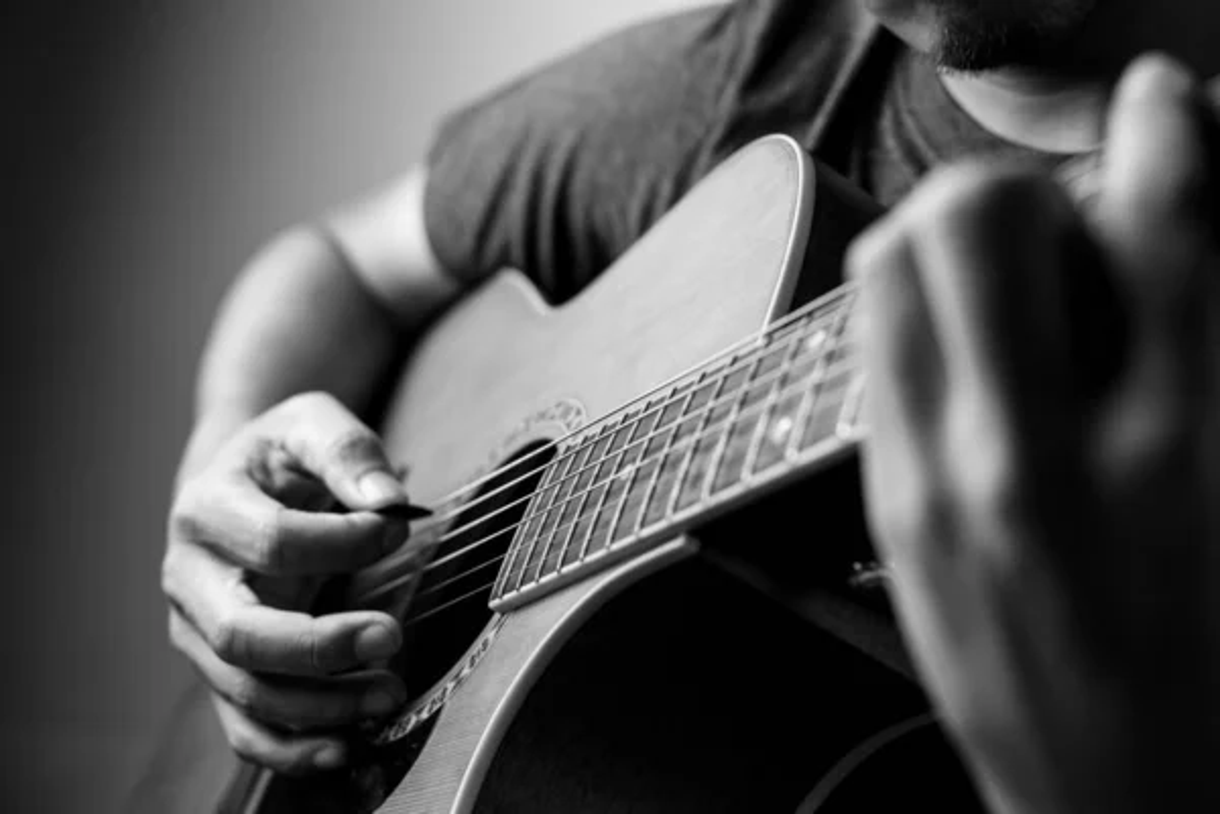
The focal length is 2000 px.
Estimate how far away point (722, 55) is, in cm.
84.9
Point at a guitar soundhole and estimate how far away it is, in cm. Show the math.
Position in the image: (466, 572)
Edge pixels: (407, 688), (539, 442)
Apparent span = √((539 − 407)² + (688 − 442)²) = 279 px
Actual span ≈ 9.8 cm
Distance from the camera = focal length × actual span ÷ apparent span = 2000 × 9.8 ÷ 279 = 70.3 cm
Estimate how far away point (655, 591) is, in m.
0.569
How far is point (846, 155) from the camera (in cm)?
78.8
